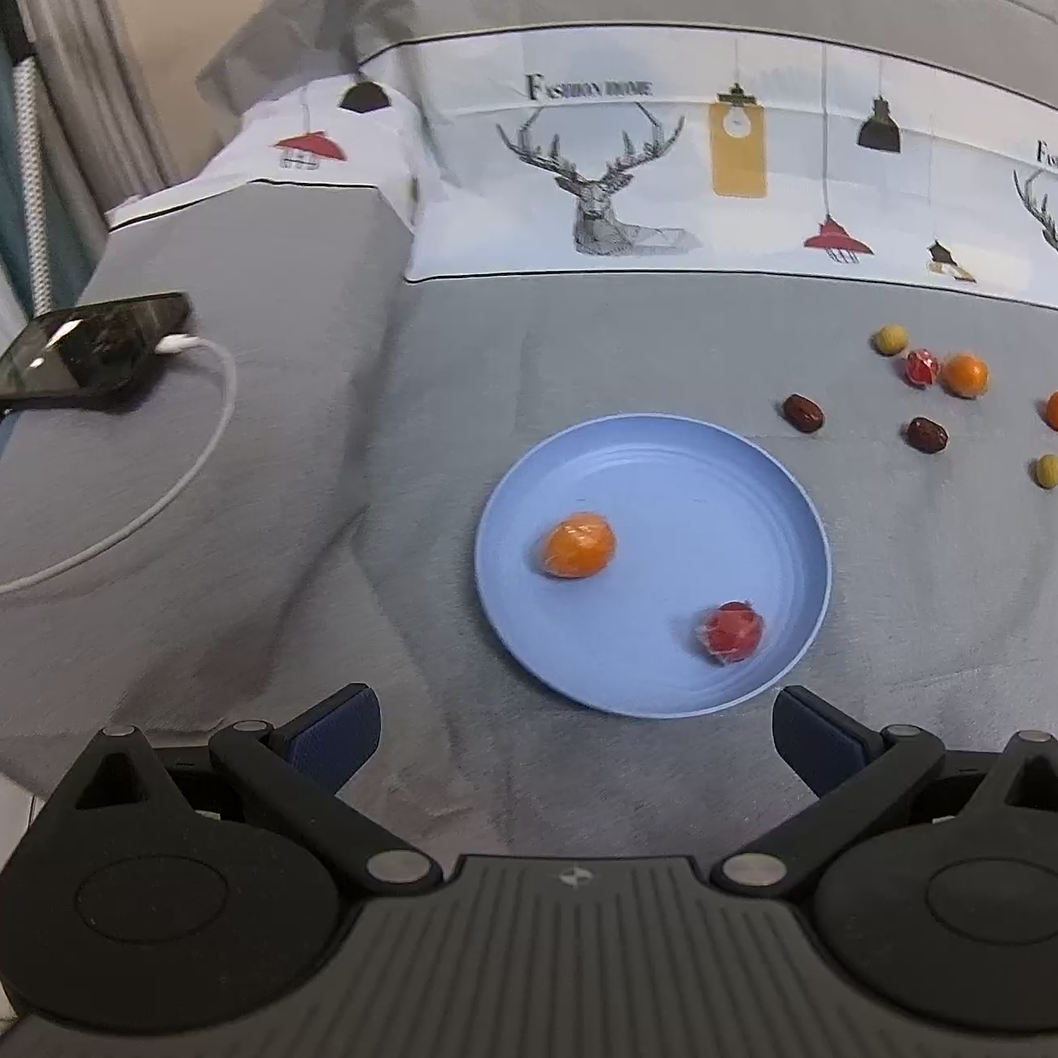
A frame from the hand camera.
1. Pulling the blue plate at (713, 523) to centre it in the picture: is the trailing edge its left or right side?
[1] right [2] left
1
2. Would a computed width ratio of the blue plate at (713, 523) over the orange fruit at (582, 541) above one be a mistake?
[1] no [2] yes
1
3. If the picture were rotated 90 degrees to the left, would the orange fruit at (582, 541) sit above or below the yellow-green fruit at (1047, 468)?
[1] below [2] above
1
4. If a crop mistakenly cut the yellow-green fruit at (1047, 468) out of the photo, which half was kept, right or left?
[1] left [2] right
1
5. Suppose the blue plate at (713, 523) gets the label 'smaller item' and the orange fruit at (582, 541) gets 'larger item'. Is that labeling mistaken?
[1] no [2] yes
2
